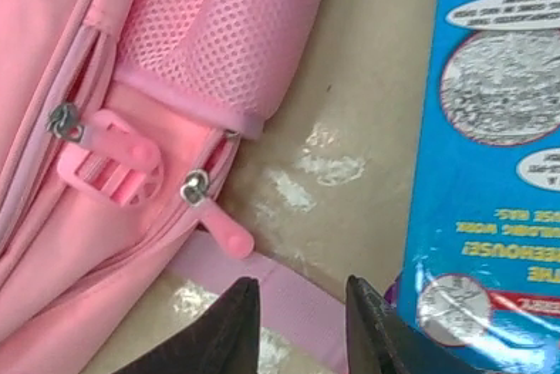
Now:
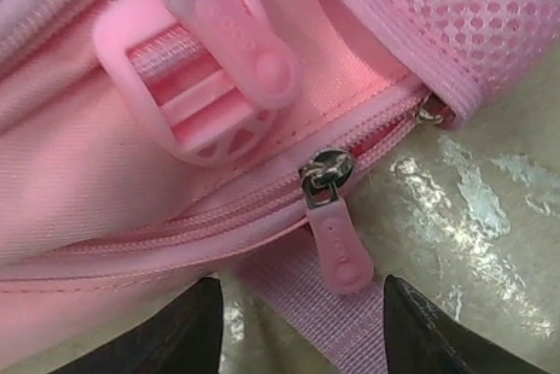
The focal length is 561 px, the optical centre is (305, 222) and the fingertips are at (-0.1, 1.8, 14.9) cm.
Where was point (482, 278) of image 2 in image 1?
[310, 238]
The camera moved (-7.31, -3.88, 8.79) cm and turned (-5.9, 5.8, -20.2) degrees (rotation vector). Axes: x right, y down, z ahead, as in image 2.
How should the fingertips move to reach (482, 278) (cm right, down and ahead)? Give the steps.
Match in image 1: (310, 238)
Lens distortion: small
Without the rotation = (310, 238) rotated by (5.9, -5.8, 20.2) degrees = (258, 172)
Shift in x = 258 - 482 = -224 px
Pixels from centre = 258 - 305 = -47 px
Depth = (focal length × move right - pixels from centre × move ahead) / shift = (561 × (-7.31) - (-47) × 8.79) / (-224) = (-4100.91 - (-413.13)) / (-224) = -3687.78 / (-224) = 16.5 cm
Right of the camera = (x - centre x) × depth / focal length = (482 - 305) × 16.5 / 561 = 5.2 cm
Down from the camera = (y - centre y) × depth / focal length = (278 - 222) × 16.5 / 561 = 1.6 cm
From the fingertips = (right, down, depth) - fingertips = (5.2, 1.6, 16.5) - (-0.1, 1.8, 14.9) = (5.3, -0.2, 1.6) cm
Between the fingers? no
